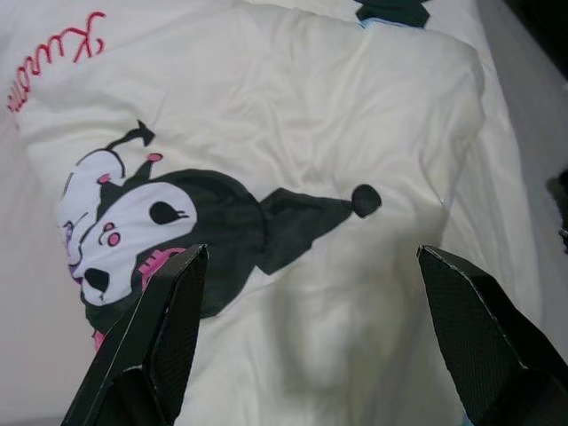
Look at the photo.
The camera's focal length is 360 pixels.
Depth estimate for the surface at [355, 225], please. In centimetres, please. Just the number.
23.6

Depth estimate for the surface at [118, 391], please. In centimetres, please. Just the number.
6.4

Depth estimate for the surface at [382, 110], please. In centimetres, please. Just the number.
27.7

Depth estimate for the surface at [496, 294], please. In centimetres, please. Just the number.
8.2

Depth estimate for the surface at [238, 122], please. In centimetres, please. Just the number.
27.5

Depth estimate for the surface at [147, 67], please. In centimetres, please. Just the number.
29.6

